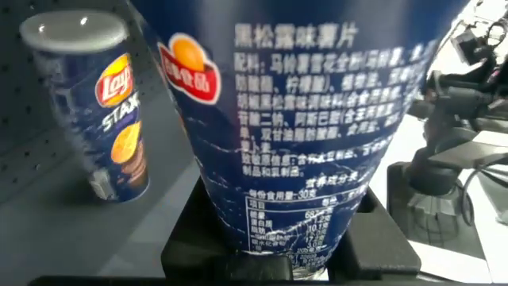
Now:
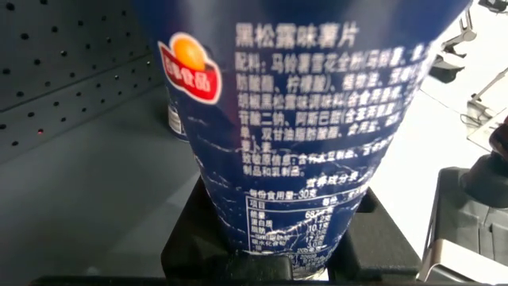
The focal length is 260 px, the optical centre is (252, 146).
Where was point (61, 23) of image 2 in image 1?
out of view
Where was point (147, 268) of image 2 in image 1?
out of view
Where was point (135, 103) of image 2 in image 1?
[58, 169]
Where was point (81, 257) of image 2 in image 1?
out of view
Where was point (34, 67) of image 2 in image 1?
out of view
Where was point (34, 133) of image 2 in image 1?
out of view
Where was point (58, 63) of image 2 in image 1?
out of view
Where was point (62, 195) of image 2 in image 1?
out of view
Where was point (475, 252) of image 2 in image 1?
[425, 243]
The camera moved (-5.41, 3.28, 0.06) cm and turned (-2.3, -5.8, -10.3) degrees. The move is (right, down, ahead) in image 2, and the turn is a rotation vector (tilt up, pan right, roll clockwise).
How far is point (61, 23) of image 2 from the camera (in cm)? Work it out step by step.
In image 1: out of view, so can't triangulate
Depth by eye ≈ 23.7 cm
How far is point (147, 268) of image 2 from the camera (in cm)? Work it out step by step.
In image 1: out of view, so can't triangulate
Depth by eye ≈ 22.6 cm
